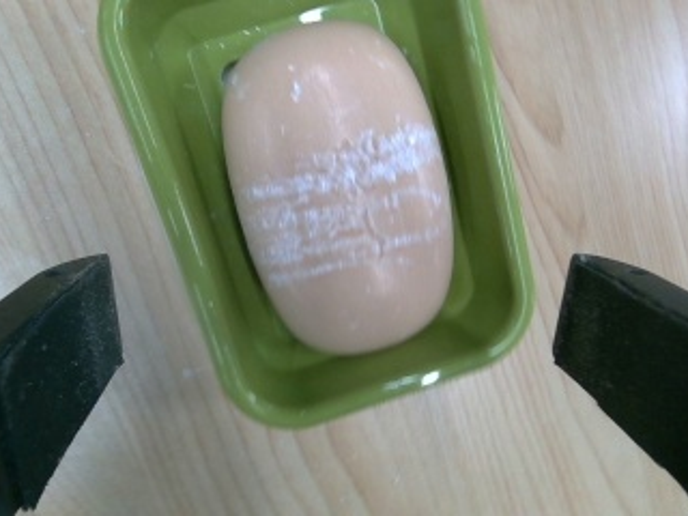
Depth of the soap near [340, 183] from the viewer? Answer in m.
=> 0.116 m.
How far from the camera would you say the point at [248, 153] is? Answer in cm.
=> 11.4 cm.
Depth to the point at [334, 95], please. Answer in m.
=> 0.114 m.
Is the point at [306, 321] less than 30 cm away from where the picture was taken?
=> Yes.
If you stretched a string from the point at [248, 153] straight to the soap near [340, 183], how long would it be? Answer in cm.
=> 2.4 cm.
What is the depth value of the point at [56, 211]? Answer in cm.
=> 14.0 cm.
